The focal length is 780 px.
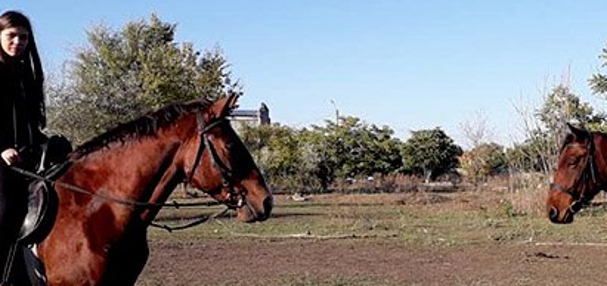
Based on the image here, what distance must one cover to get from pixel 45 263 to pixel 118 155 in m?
0.79

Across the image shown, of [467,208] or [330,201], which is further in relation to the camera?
[330,201]

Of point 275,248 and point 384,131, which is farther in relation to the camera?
point 384,131

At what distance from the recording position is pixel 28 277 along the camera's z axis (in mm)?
4990

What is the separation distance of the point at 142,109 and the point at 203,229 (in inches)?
587

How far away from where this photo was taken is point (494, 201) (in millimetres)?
28091

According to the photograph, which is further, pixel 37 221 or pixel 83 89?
pixel 83 89

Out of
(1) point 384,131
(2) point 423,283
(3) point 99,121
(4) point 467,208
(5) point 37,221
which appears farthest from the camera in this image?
(1) point 384,131

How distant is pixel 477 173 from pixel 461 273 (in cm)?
3322

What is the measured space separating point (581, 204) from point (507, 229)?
1362cm

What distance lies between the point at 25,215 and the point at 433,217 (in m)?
20.0

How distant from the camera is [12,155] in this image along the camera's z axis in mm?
4901

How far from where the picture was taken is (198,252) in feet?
51.9

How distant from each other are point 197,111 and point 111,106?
3007 centimetres

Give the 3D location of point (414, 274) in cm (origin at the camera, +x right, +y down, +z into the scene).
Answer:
(181, 216, 1254)

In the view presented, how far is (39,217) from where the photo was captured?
4.88 meters

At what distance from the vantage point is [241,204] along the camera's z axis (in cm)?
472

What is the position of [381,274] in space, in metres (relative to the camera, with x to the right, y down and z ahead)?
(1.27, 2.14, 12.49)

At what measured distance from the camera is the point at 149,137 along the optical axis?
4.97 metres

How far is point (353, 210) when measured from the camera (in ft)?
89.1

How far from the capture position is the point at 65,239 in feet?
15.9

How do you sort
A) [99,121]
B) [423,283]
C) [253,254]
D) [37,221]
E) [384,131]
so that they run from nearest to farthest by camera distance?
1. [37,221]
2. [423,283]
3. [253,254]
4. [99,121]
5. [384,131]

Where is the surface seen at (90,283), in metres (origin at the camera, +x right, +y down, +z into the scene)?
(-1.26, 0.84, 4.72)
